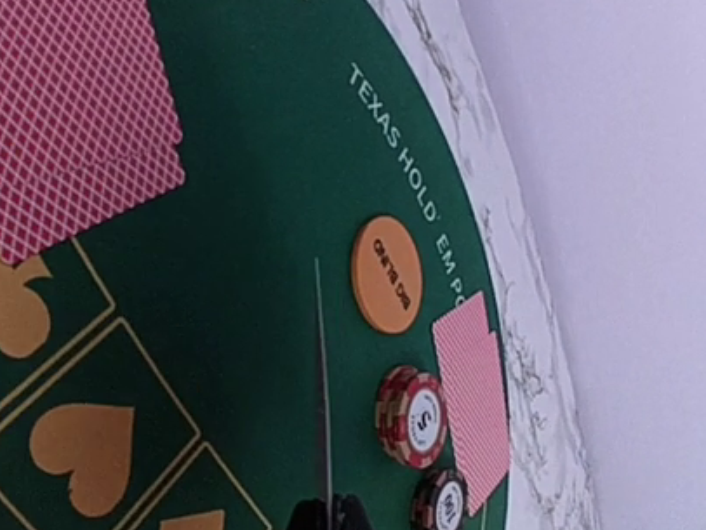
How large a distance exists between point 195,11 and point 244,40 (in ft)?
0.075

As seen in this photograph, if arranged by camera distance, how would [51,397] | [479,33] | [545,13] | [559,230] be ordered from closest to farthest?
1. [51,397]
2. [545,13]
3. [479,33]
4. [559,230]

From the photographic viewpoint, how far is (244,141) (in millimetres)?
192

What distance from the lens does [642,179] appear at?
1.272 ft

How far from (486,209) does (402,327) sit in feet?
0.451

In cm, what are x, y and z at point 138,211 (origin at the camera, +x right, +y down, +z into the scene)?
(-5.8, -1.4, 15.5)

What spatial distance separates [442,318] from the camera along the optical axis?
0.290 metres

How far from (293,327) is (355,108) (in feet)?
0.332

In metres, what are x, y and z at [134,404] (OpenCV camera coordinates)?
(-0.057, 0.037, 0.147)

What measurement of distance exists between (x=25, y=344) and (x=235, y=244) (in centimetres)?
7.6

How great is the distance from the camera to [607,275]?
17.15 inches

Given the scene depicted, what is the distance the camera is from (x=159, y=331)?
0.157 metres

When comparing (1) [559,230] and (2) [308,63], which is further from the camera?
(1) [559,230]

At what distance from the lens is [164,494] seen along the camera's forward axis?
151mm

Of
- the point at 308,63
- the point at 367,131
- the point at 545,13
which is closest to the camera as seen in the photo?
the point at 308,63

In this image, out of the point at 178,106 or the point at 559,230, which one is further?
the point at 559,230

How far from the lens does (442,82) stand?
329 millimetres

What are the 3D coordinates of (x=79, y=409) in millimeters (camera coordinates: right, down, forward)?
(-67, 36, 134)

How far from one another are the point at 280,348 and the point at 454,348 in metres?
0.126

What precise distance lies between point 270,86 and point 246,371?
99 mm

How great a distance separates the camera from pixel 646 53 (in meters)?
0.346

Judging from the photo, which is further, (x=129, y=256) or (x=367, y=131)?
(x=367, y=131)

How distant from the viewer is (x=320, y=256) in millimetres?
218
